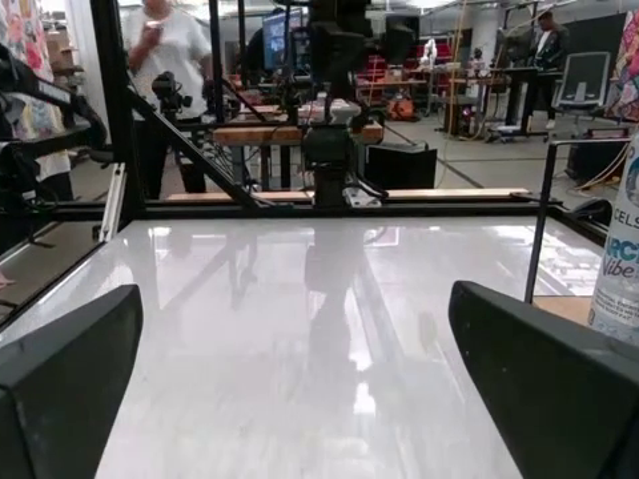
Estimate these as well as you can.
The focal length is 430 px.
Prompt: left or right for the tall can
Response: right

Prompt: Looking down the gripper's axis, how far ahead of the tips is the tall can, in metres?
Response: roughly 0.160 m

